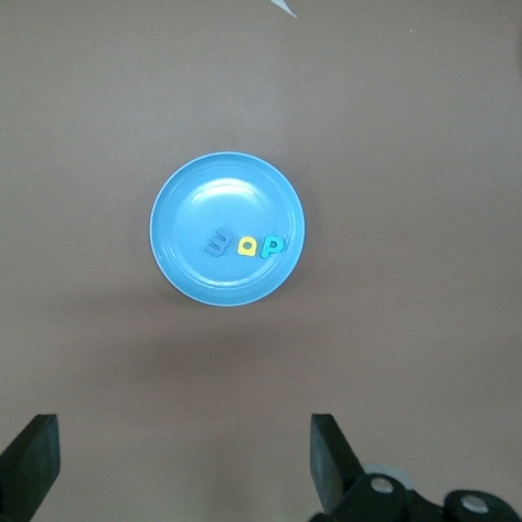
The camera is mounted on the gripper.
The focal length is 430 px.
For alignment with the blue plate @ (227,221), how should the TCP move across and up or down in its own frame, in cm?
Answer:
2.9 cm right, 8.0 cm up
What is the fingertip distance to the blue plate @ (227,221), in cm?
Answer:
~41.5 cm
